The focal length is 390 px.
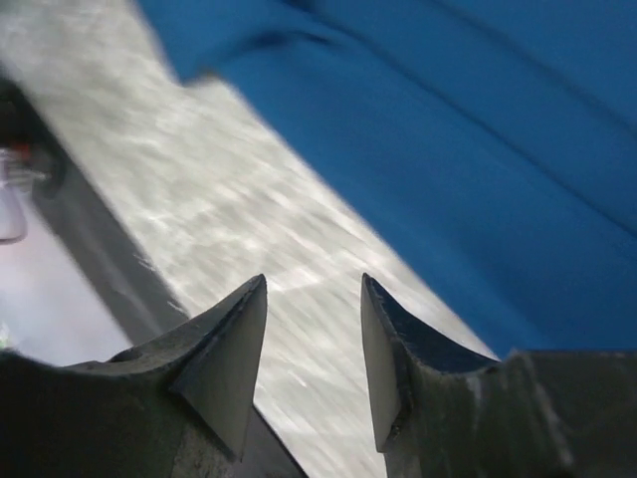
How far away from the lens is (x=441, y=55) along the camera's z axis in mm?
199

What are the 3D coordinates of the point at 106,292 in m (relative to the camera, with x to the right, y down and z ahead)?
(-0.254, 0.064, 0.449)

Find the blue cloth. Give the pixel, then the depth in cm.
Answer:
(478, 149), 20.4 cm

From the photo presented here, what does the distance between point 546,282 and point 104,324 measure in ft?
1.590

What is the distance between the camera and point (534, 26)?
0.572 feet

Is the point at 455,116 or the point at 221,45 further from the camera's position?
the point at 221,45

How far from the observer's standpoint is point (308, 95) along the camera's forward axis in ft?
0.806

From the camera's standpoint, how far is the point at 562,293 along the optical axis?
20.2cm

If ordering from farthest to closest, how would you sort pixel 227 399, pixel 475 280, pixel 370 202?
1. pixel 370 202
2. pixel 475 280
3. pixel 227 399

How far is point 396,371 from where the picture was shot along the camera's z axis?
0.073 meters

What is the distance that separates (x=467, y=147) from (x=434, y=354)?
157 millimetres

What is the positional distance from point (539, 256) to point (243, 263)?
0.713 feet

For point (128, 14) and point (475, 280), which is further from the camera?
point (128, 14)

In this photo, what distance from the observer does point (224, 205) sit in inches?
12.49

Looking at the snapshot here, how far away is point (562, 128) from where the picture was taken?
0.181 meters

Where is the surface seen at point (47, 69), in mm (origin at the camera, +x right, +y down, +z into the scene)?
(-288, -173, 400)

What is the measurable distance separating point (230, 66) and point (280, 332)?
206 millimetres

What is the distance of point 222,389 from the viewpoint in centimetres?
9.0
